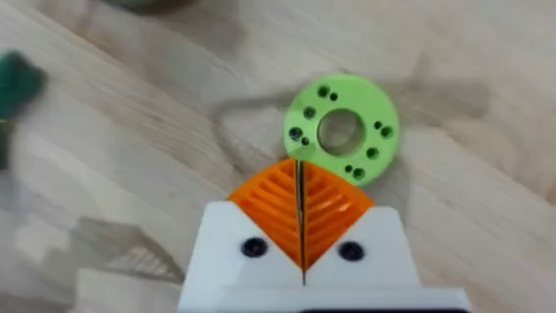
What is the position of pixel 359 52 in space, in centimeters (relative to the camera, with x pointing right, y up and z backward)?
(6.5, 8.3, -28.2)

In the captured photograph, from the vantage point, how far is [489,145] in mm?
285

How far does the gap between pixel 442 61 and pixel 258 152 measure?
165 millimetres

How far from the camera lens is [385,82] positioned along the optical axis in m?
0.284

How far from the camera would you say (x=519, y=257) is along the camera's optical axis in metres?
0.297

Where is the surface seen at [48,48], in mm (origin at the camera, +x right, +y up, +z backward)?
(-188, 89, -302)

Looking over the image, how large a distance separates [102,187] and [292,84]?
186mm

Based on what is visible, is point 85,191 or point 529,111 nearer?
point 529,111

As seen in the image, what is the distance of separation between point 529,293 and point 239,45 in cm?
32.3

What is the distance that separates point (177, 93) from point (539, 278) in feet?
1.128

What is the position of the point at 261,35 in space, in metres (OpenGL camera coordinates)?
(-0.013, 0.096, -0.286)

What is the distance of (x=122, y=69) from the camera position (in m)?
0.300

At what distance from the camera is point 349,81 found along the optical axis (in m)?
0.267

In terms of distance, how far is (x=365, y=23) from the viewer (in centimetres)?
27.8

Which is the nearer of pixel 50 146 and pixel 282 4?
pixel 282 4

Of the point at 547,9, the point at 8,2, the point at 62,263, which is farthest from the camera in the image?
the point at 62,263

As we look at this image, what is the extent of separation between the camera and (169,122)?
304 mm

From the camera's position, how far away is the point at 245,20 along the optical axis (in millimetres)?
285

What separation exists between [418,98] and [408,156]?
0.047 meters

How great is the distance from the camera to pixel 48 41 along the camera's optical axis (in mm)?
301

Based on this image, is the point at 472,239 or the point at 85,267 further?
the point at 85,267

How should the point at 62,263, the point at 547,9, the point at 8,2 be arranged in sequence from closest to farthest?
the point at 547,9 → the point at 8,2 → the point at 62,263

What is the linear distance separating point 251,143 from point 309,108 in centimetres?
5.8
